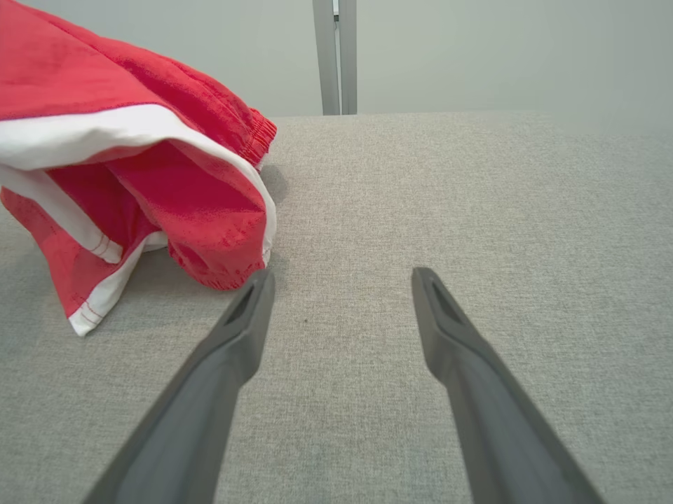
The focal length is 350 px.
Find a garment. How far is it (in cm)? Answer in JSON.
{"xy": [120, 144], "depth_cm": 15.5}
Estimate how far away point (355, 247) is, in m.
0.26
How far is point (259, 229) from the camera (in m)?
0.20
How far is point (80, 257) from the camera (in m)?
0.23
